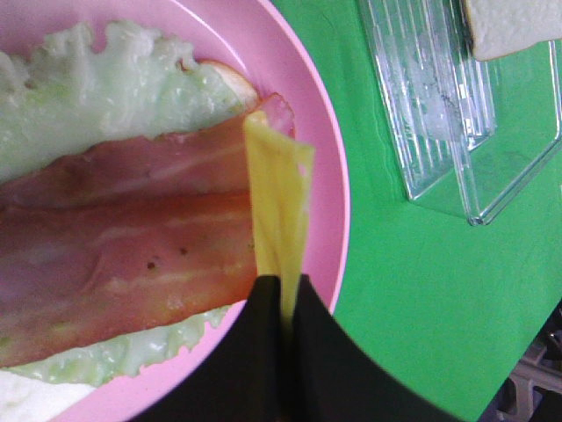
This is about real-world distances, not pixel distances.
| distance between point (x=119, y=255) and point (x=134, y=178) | 25 millimeters |
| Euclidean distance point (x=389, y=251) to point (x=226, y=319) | 128 millimeters |
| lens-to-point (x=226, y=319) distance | 195 millimeters |
